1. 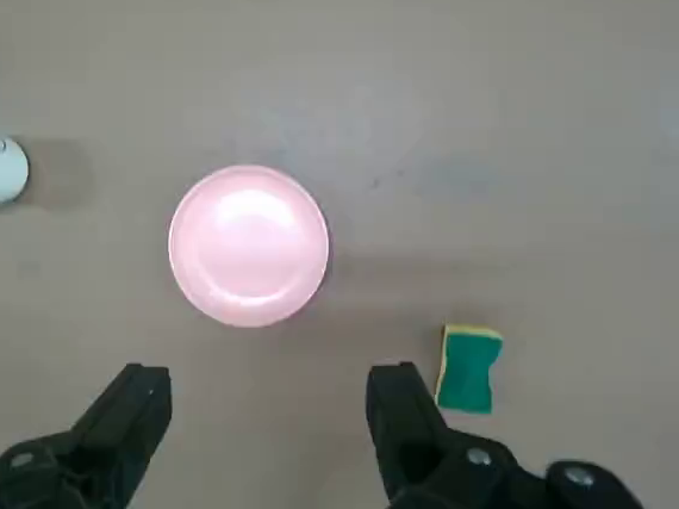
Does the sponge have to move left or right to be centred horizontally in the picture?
left
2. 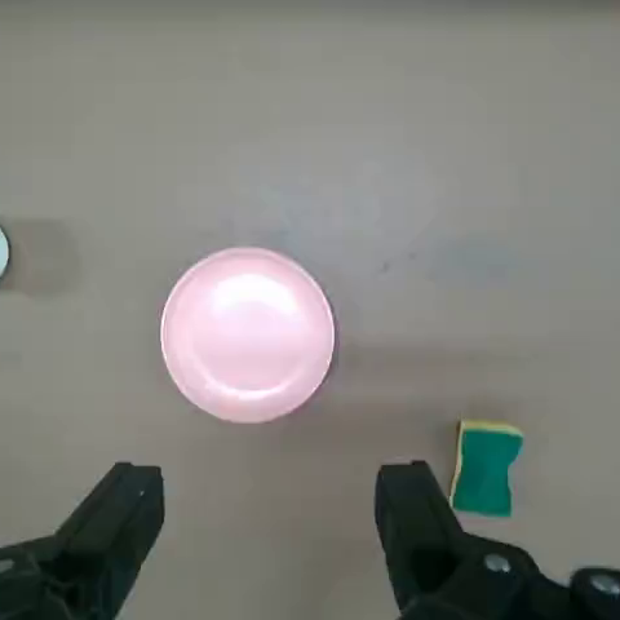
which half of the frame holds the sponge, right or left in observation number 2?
right
